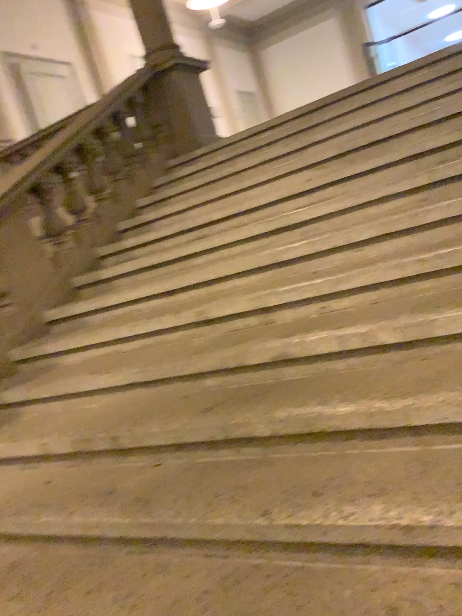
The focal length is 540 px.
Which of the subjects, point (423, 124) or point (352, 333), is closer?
point (352, 333)

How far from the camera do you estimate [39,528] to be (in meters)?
2.08

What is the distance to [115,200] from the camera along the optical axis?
4334 millimetres

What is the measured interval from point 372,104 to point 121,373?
2.59 metres

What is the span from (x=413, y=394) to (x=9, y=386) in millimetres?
2257

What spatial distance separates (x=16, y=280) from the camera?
348 cm

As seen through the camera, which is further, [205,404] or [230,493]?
[205,404]

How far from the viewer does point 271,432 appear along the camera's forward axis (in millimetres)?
1865

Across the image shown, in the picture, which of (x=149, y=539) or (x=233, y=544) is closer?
(x=233, y=544)

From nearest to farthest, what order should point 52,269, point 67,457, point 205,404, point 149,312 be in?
point 205,404
point 67,457
point 149,312
point 52,269

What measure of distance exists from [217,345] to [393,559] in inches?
48.8

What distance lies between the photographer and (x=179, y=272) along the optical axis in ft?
10.5

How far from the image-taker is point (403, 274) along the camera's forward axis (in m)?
2.18

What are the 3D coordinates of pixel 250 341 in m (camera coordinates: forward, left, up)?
(2.32, -0.08, -0.14)

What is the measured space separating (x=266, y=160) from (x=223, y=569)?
3.04 metres

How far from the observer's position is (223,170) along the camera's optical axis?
418 cm

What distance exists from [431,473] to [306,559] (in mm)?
411

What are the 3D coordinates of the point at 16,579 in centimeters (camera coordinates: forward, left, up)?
(186, 73, -93)

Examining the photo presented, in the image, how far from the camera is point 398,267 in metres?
2.21

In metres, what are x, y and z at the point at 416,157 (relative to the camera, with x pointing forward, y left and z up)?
(2.91, -0.99, 0.81)

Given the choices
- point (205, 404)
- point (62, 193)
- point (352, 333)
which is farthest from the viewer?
point (62, 193)

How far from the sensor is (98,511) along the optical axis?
1937 mm

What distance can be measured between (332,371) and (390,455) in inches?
16.6
